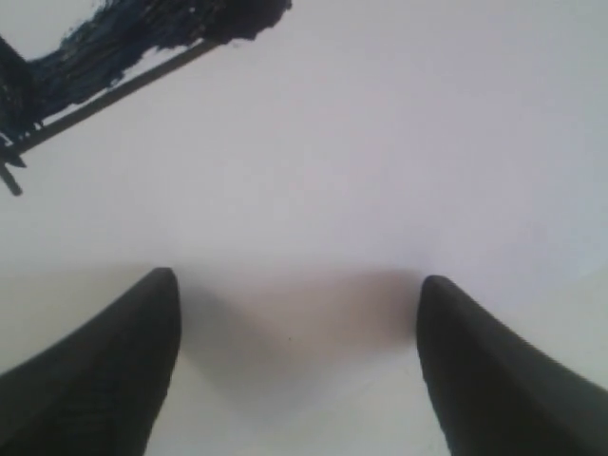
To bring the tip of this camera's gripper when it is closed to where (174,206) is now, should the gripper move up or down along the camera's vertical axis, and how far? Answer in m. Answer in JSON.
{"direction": "up", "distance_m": 0.032}

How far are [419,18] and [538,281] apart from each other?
77mm

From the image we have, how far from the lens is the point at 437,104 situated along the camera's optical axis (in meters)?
0.122

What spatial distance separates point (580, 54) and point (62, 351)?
0.135 meters

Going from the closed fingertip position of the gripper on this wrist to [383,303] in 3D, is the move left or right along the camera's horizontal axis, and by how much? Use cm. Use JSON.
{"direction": "right", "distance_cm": 2.3}

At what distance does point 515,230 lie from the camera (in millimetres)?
126

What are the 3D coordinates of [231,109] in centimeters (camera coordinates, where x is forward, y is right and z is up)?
(12.0, -1.8, 2.5)

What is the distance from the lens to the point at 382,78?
0.121m

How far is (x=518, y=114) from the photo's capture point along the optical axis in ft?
0.403

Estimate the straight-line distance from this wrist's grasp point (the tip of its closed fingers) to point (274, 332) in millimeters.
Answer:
11

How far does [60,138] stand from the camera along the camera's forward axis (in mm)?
120

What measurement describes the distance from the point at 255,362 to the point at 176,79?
0.255 ft

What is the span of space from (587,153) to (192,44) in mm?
106

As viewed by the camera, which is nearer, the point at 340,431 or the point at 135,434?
the point at 135,434

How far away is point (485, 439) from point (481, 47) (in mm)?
91

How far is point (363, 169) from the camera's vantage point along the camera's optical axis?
0.123 m

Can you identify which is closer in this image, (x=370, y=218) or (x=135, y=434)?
(x=135, y=434)

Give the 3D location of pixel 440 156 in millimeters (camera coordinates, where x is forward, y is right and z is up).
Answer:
(123, 36, 14)

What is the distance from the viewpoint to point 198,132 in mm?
120

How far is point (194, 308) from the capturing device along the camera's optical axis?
12.6 cm

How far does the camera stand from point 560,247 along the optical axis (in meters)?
0.127

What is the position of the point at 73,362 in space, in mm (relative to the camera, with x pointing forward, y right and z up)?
(76, -37, -25)

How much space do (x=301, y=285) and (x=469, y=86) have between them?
6.8 cm

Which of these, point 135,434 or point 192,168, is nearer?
point 135,434

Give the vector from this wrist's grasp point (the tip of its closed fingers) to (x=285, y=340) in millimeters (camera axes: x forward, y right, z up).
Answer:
(8, -4, -4)
